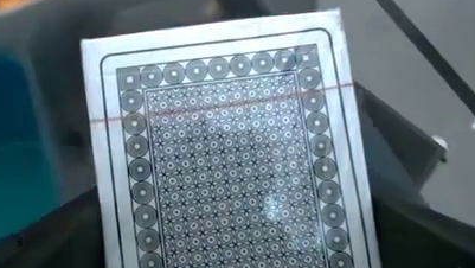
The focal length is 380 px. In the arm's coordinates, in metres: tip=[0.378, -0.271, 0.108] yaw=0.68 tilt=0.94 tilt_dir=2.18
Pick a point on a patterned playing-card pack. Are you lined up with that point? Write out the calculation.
Patterned playing-card pack: pixel (236, 185)
Where the gripper would land if it went straight down: (231, 198)
Error right in the image ≈ -0.002 m
Error up in the image ≈ -0.005 m, ignoring height (the point only appears above the landing spot because of the viewpoint)
Image right, in the arm's axes = (cos(yaw), sin(yaw)) = (cos(0.68), sin(0.68)) = (0.778, 0.629)
Image up, in the arm's axes = (-sin(yaw), cos(yaw)) = (-0.629, 0.778)
Move = error right × image right + error up × image up = -0.002 × (0.778, 0.629) + (-0.005) × (-0.629, 0.778) = (0.002, -0.005) m
Target = tip + move = (0.378, -0.271) + (0.002, -0.005) = (0.380, -0.276) m
Distance to move = √(0.002² + (-0.005)²) = 0.005 m
Lined up (within 0.02 m)? 0.005 < 0.02, so yes
